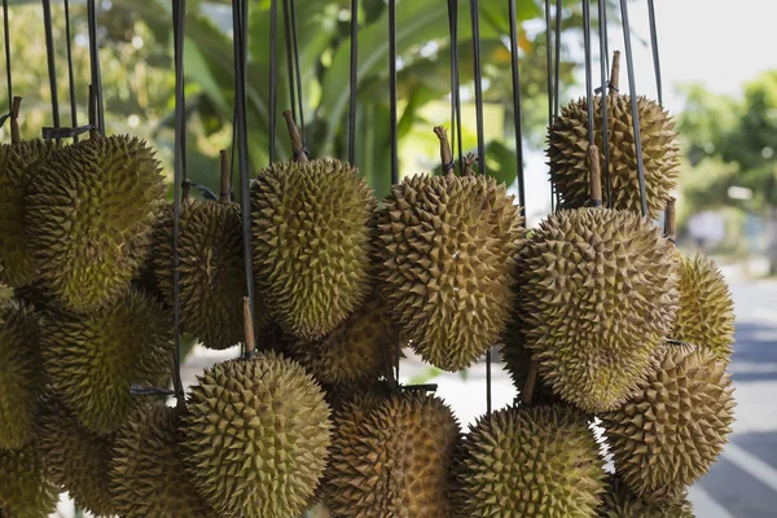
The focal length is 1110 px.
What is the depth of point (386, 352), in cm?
145.2
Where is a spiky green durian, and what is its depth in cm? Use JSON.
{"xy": [596, 302], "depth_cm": 130.2}
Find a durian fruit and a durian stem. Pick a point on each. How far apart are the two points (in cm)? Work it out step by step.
Durian fruit: at (448, 263), depth ~ 133.9 cm
Durian stem: at (595, 176), depth ~ 135.8 cm
Offset across the image ~ 20.8 cm
Depth offset = 135.8 - 133.9 = 1.9 cm
Straight-line distance = sqrt(offset across the image**2 + depth offset**2) = sqrt(20.8**2 + 1.9**2) = 20.9 cm
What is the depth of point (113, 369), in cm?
151.5
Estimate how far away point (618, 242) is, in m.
1.312
